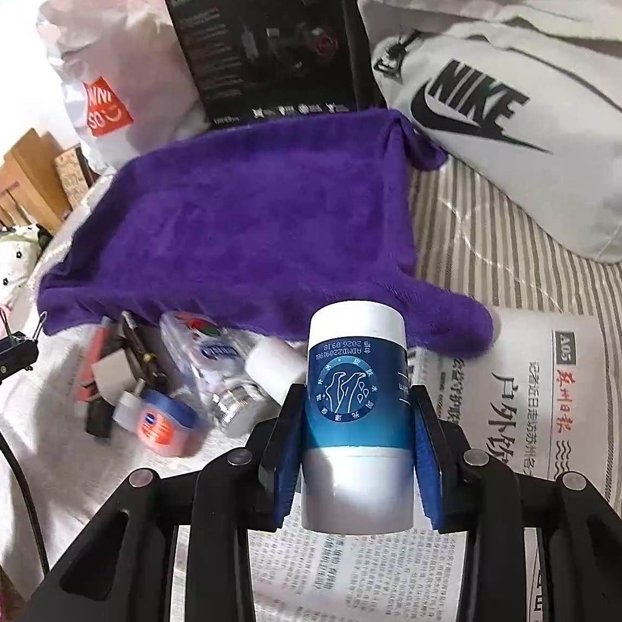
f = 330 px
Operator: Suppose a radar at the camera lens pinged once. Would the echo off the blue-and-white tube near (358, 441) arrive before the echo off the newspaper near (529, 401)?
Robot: yes
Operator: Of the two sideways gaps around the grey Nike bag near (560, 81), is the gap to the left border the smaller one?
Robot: no
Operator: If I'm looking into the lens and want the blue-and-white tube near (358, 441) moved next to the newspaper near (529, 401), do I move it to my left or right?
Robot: left
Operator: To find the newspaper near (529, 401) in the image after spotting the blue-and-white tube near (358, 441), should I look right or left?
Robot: right
